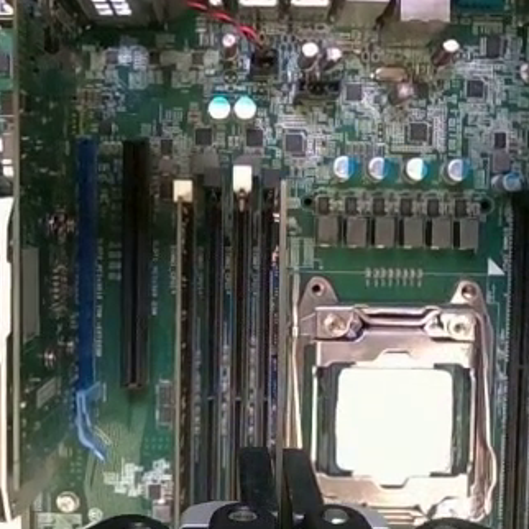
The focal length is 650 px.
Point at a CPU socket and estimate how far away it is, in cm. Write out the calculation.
Pixel: (393, 381)
Opposite edges: (294, 401), (488, 401)
Apparent size = 488 − 294 = 194 px
Actual size ≈ 7.3 cm
Depth = focal length × actual size ÷ apparent size = 650 × 7.3 ÷ 194 = 24.5 cm
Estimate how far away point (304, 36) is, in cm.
23.8
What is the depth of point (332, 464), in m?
0.238
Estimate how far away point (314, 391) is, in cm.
23.9
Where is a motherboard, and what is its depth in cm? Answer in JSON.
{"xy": [86, 263], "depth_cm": 24.2}
